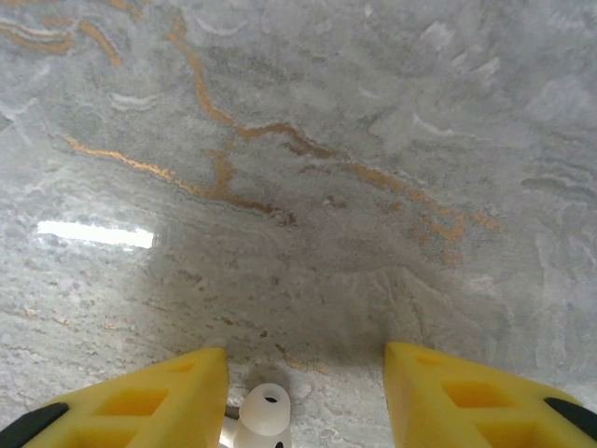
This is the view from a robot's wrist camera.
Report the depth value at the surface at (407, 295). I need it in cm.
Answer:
8.6
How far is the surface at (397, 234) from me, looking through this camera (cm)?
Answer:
8.0
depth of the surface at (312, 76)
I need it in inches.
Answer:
2.6
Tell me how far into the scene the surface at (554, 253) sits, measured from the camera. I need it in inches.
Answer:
3.2
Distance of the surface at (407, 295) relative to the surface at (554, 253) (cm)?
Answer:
3.4
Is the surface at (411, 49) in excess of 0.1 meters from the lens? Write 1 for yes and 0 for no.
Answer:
0
